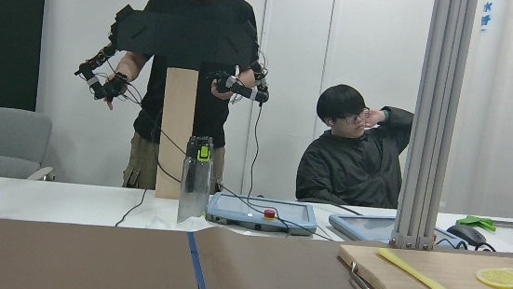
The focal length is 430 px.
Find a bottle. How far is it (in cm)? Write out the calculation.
Location: (197, 169)
Edges: (181, 178), (211, 181)
Apparent span = √((211 - 181)² + (181 - 178)²) = 30 px
True span ≈ 6.8 cm
Depth = focal length × true span / apparent span = 430 × 6.8 / 30 = 97.5 cm
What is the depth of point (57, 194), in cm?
124.5
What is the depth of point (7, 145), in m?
2.22
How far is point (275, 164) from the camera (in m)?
2.75
